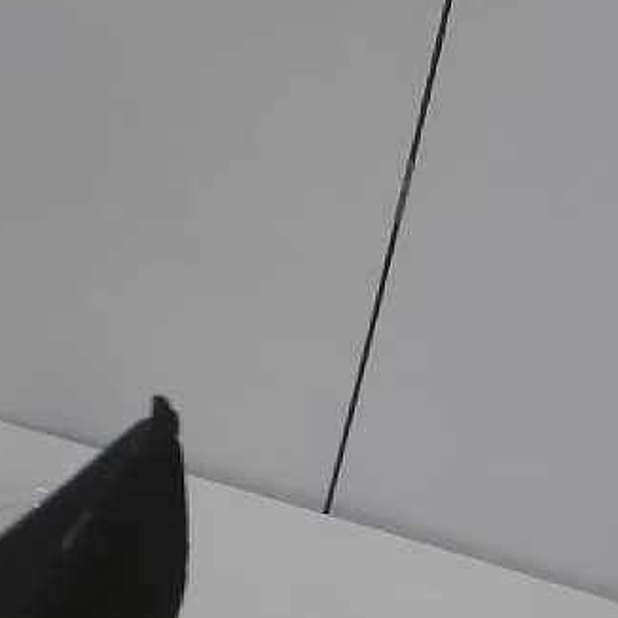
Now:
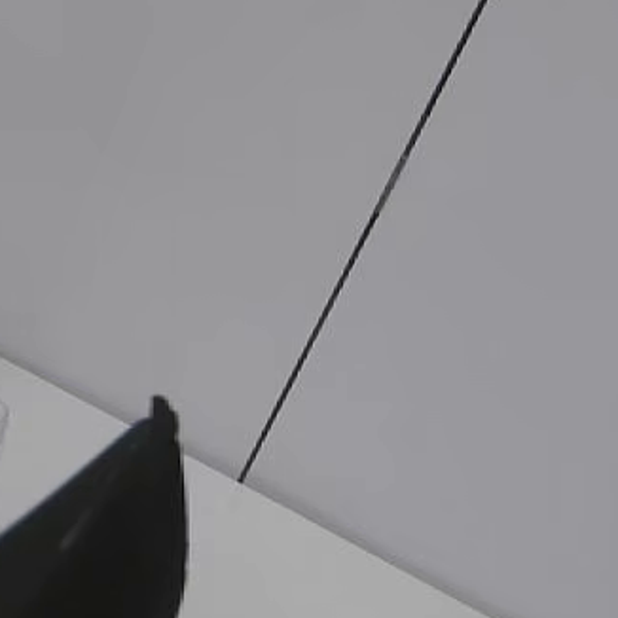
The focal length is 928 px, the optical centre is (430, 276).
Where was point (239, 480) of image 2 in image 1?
[324, 512]
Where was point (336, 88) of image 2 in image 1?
[329, 114]
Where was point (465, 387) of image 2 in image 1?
[522, 378]
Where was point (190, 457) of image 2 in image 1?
[274, 499]
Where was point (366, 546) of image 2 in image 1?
[462, 554]
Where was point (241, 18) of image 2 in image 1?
[224, 68]
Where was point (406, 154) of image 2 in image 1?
[411, 162]
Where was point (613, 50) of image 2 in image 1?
[590, 13]
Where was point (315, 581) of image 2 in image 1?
[417, 598]
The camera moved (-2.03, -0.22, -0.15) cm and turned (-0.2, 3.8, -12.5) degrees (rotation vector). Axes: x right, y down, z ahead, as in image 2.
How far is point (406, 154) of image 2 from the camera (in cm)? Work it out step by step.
In image 1: (411, 162)
Lens distortion: small
Corrected for the turn = (411, 162) rotated by (0.2, -3.8, 12.5) degrees = (375, 150)
Disparity in x = 375 - 406 = -31 px
Pixels from centre = 375 - 430 = -55 px
Depth = (focal length × move right - pixels from centre × move ahead) / disparity = (928 × (-2.03) - (-55) × (-0.15)) / (-31) = (-1883.84 - 8.25) / (-31) = -1892.09 / (-31) = 61.0 cm
